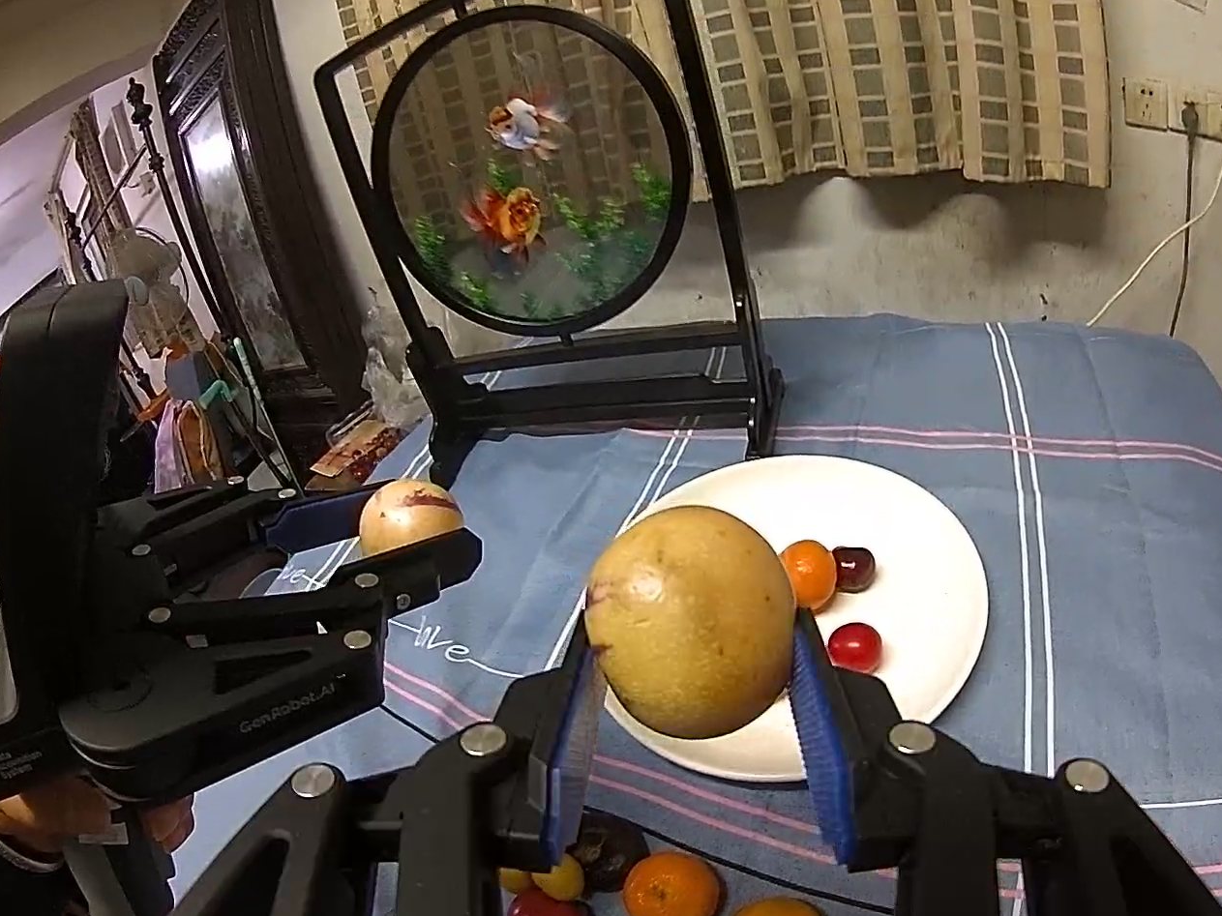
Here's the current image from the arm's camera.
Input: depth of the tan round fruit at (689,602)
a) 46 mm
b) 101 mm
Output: b) 101 mm
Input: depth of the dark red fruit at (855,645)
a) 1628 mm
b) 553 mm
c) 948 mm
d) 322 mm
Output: d) 322 mm
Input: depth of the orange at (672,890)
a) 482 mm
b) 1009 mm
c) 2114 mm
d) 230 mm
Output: d) 230 mm
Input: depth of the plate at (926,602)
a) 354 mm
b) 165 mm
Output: a) 354 mm
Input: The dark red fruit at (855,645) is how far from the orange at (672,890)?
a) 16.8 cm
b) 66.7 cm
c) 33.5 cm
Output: a) 16.8 cm
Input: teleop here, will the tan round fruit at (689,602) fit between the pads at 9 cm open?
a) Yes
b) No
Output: a) Yes
